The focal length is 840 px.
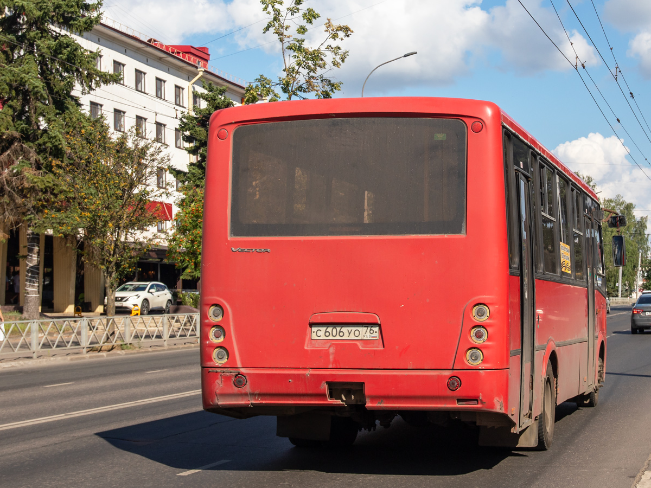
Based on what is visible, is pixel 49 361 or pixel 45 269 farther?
pixel 45 269

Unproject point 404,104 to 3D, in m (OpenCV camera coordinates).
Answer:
(0.62, -1.09, 6.57)

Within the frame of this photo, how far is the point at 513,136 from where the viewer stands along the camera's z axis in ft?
22.6

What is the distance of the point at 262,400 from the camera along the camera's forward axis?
659cm

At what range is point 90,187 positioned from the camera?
29.5m

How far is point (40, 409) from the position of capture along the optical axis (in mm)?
11836

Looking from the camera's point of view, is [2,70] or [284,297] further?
[2,70]

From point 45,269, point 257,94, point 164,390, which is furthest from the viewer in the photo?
point 45,269

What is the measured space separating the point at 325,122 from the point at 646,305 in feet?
88.5

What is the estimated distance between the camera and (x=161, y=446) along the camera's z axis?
860cm

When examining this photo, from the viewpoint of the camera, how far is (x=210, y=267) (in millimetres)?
6826

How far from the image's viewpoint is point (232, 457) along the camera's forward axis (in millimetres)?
7915

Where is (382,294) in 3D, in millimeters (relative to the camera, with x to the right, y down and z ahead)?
(435, 389, 6436)

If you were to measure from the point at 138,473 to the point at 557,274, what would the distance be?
14.6 ft

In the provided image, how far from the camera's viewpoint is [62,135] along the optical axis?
32.0 m

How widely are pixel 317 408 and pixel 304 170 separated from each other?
1892mm

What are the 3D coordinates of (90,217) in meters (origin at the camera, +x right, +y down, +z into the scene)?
(-8.02, -0.90, 28.97)

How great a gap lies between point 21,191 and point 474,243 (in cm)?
2894

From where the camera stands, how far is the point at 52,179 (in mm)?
31330

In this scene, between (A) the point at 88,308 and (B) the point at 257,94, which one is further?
(A) the point at 88,308

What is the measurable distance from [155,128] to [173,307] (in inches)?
737

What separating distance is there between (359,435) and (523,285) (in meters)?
3.21

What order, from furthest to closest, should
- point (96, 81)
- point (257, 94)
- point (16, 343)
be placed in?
1. point (96, 81)
2. point (257, 94)
3. point (16, 343)
